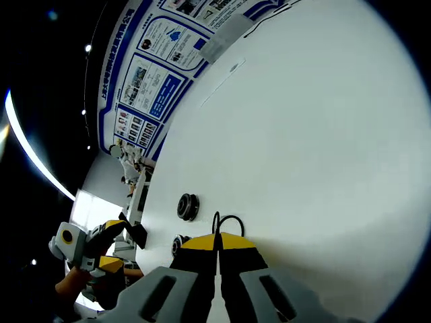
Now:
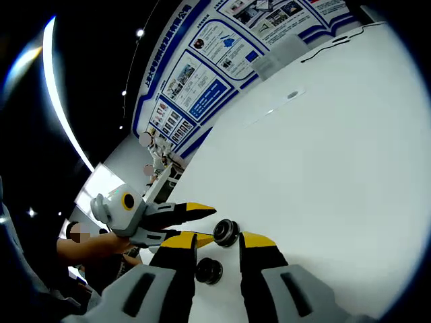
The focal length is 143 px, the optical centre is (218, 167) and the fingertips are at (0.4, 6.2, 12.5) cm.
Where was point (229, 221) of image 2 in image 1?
[188, 195]
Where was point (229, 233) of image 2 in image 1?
[188, 205]
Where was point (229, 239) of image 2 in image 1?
[190, 211]
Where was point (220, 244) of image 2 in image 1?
[185, 219]
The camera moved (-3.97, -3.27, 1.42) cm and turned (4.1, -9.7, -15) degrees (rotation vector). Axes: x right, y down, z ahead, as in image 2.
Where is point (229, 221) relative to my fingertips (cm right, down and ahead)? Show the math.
In image 1: (188, 195)
Lens distortion: too large to triangulate
Depth by eye ≈ 19.9 cm
Right of the camera ≈ 1.7 cm
Down from the camera ≈ 8.1 cm
From the fingertips = (right, down, depth) − fingertips = (1.7, 8.1, 19.9) − (0.4, 6.2, 12.5) = (1.3, 1.9, 7.4) cm
Would closing now pinch that exact spot? no
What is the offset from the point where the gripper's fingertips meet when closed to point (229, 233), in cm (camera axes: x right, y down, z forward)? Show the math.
In image 1: (188, 205)
Lens distortion: too large to triangulate
Depth by eye ≈ 18.5 cm
Right of the camera ≈ 1.5 cm
Down from the camera ≈ 9.3 cm
From the fingertips = (right, down, depth) − fingertips = (1.5, 9.3, 18.5) − (0.4, 6.2, 12.5) = (1.1, 3.1, 6.0) cm
Would closing now pinch that exact spot? no
